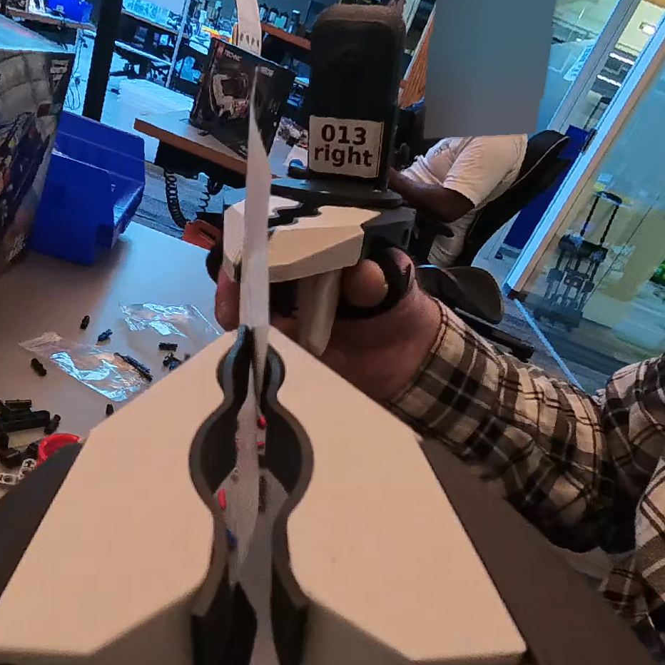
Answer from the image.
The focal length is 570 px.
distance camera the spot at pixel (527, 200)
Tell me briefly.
About 2.14 m.
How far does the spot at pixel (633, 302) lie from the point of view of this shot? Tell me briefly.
About 4.53 m from the camera.
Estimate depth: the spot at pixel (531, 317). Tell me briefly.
Maybe 4.31 m.
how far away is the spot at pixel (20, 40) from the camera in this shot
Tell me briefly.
Somewhere near 0.40 m.
